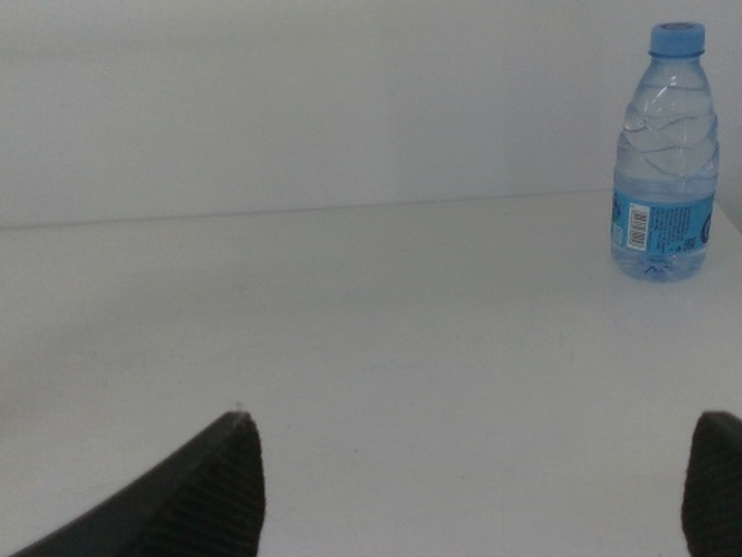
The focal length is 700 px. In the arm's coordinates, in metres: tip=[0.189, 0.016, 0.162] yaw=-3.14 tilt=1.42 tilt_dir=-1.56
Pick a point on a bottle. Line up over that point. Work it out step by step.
Bottle: pixel (665, 172)
Spot straight below the gripper: below the image
Error right in the image: about 0.131 m
Error up in the image: about 0.330 m
Image right, in the arm's axes = (cos(yaw), sin(yaw)) = (cos(-3.14), sin(-3.14)) = (-1.000, -0.002)
Image up, in the arm's axes = (-sin(yaw), cos(yaw)) = (0.002, -1.000)
Move = error right * image right + error up * image up = 0.131 * (-1.000, -0.002) + 0.330 * (0.002, -1.000) = (-0.130, -0.330) m
New position = tip + move = (0.189, 0.016) + (-0.130, -0.330) = (0.059, -0.314) m
Distance to move = sqrt((-0.130)^2 + (-0.330)^2) = 0.355 m
Already lined up (within 0.02 m)? 0.355 >= 0.02, so no
